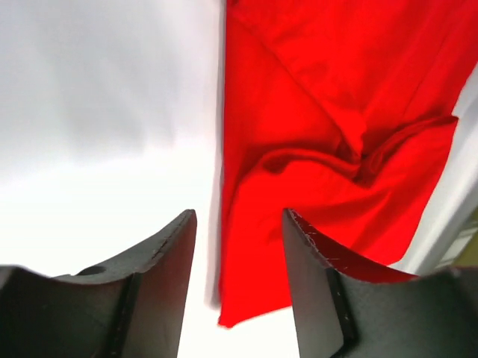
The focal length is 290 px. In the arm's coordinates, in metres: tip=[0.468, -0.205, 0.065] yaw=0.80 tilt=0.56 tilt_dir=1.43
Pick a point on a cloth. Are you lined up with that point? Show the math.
Cloth: pixel (342, 89)
Spot straight below the gripper: (199, 167)
Offset right in the picture ≈ 0.107 m
Offset up in the picture ≈ 0.039 m
Picture right, in the arm's axes = (cos(yaw), sin(yaw)) = (cos(0.80), sin(0.80)) = (0.697, 0.717)
Picture up, in the arm's axes = (-sin(yaw), cos(yaw)) = (-0.717, 0.697)
Move = offset right * picture right + offset up * picture up = 0.107 * (0.697, 0.717) + 0.039 * (-0.717, 0.697) = (0.047, 0.104) m
Goal = tip + move = (0.468, -0.205) + (0.047, 0.104) = (0.515, -0.101) m
Distance to move = sqrt(0.047^2 + 0.104^2) = 0.114 m
Lined up (within 0.02 m)? 0.114 >= 0.02, so no
